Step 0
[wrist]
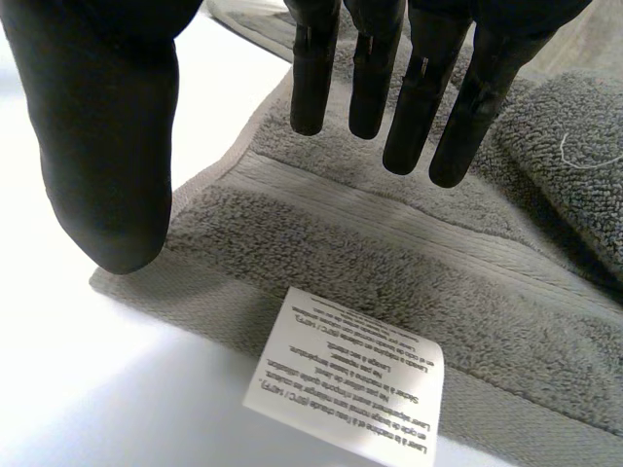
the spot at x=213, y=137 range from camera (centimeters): 22
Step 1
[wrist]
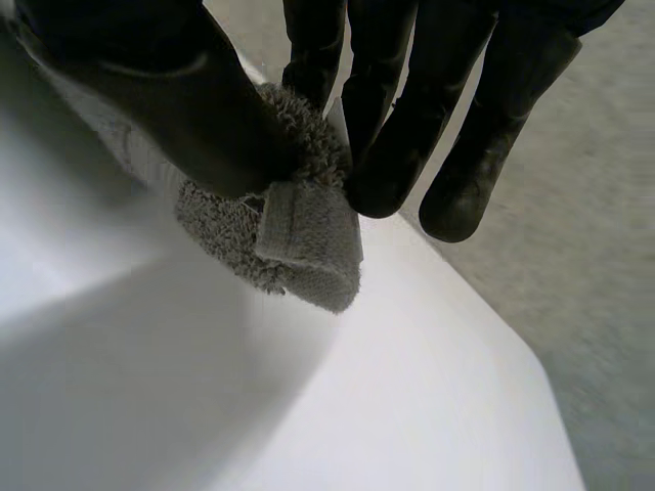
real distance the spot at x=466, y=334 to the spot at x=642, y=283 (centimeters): 29
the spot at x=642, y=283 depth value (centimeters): 56
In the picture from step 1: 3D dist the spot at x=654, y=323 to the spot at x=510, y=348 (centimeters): 21
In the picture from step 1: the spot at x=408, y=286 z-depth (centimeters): 48
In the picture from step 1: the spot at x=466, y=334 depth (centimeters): 49
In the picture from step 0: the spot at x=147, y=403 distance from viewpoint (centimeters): 12
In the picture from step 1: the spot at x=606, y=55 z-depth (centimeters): 51
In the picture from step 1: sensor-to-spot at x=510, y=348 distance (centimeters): 55
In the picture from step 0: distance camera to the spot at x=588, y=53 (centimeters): 59
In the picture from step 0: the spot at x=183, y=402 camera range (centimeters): 12
